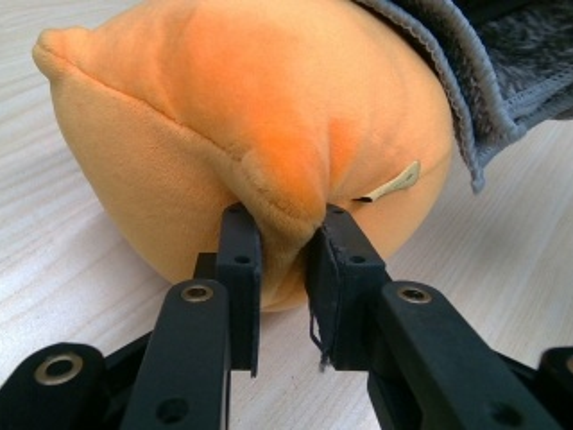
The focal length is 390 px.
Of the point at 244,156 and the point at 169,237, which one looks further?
the point at 169,237

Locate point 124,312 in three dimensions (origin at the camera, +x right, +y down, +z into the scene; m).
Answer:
(-0.063, 0.038, 0.146)

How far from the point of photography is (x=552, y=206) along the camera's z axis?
26.1cm

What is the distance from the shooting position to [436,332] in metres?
0.063

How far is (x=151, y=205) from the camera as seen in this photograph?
0.103 m

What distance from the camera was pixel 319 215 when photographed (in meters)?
0.090

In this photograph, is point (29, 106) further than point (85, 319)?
Yes

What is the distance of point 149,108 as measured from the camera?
0.301 ft

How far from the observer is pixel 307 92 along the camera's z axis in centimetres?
9.1

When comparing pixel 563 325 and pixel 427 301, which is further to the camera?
pixel 563 325

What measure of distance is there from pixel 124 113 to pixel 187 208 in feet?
0.092

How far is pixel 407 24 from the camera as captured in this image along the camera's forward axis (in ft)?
0.391

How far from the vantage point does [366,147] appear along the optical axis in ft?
0.318

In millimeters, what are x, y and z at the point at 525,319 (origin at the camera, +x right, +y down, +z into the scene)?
(115, 51, 199)

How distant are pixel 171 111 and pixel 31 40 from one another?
205mm

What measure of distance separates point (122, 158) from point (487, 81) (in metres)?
0.124

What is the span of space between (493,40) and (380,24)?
2.38 inches

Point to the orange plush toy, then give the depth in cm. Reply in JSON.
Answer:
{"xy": [246, 153], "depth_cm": 8.7}
